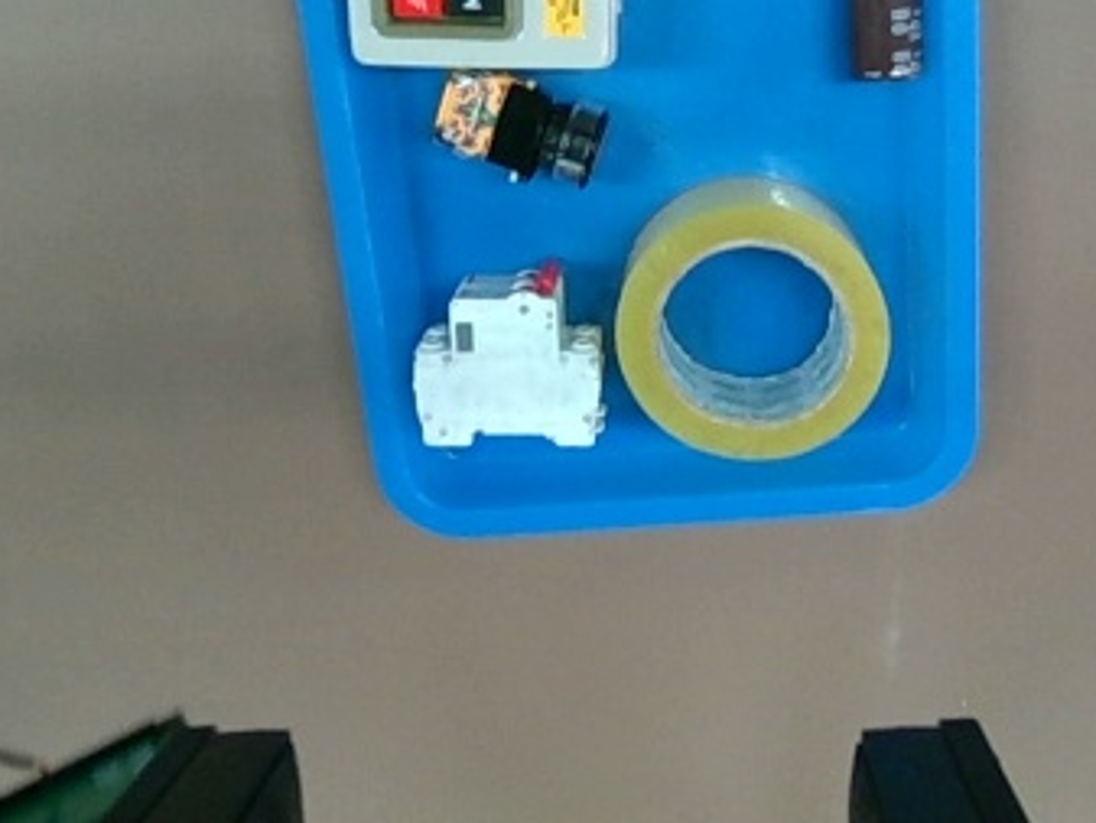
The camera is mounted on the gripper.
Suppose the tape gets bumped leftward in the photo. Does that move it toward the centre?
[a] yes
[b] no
a
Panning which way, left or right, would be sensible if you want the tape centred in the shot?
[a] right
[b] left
a
